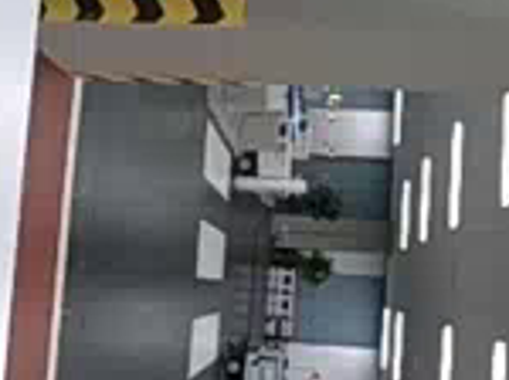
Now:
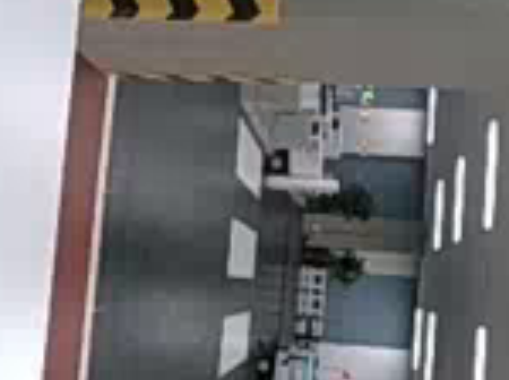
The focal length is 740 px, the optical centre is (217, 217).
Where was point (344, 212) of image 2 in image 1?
[312, 212]
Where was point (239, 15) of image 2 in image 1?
[203, 18]
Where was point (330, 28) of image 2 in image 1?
[294, 32]
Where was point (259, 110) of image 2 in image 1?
[226, 112]
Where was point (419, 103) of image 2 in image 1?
[385, 104]
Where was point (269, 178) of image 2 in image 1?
[238, 179]
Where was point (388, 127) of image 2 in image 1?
[355, 128]
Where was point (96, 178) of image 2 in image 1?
[63, 180]
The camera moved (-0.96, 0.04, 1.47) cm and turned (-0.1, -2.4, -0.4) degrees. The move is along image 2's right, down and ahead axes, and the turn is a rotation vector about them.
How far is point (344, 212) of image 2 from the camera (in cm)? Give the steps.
In image 1: (312, 212)
Lens distortion: small
With the camera's turn undone = (312, 212) rotated by (0.1, 2.4, 0.4) degrees = (344, 211)
Disparity in y = 211 - 212 = -1 px, too small to triangulate
Depth ≈ 1374.9 cm
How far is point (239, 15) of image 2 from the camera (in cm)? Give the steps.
In image 1: (203, 18)
Lens distortion: small
With the camera's turn undone = (203, 18) rotated by (0.1, 2.4, 0.4) degrees = (235, 17)
Disparity in x = 235 - 239 = -4 px, too small to triangulate
Depth ≈ 223.6 cm
